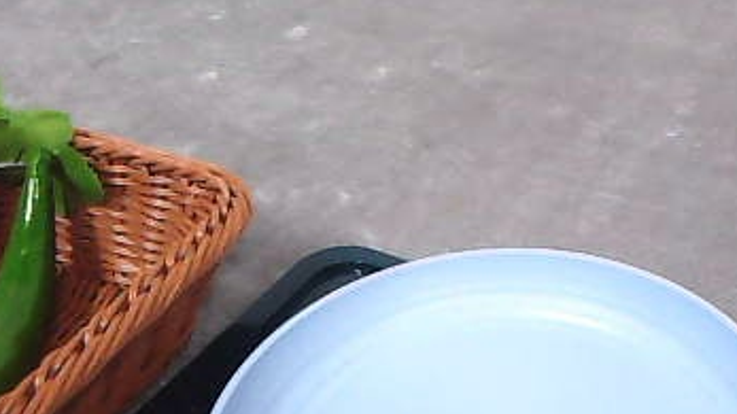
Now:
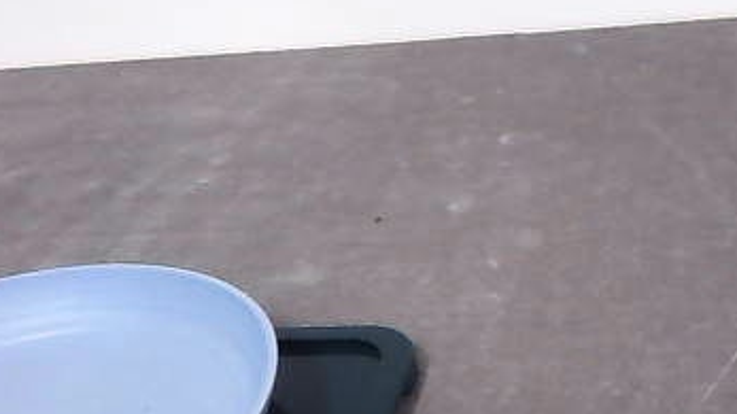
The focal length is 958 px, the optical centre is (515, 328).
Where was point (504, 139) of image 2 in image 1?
out of view
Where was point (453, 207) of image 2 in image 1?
out of view
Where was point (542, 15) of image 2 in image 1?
out of view
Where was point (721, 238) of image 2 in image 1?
out of view
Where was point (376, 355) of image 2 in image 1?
out of view
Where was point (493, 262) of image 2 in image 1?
out of view
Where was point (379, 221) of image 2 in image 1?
out of view
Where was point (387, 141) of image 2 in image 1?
out of view
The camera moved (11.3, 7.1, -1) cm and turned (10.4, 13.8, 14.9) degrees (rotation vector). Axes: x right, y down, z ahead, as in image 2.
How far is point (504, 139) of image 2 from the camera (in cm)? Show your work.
In image 1: out of view, so can't triangulate
Depth by eye ≈ 54.5 cm
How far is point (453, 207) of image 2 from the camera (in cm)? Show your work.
In image 1: out of view, so can't triangulate
Depth by eye ≈ 47.9 cm
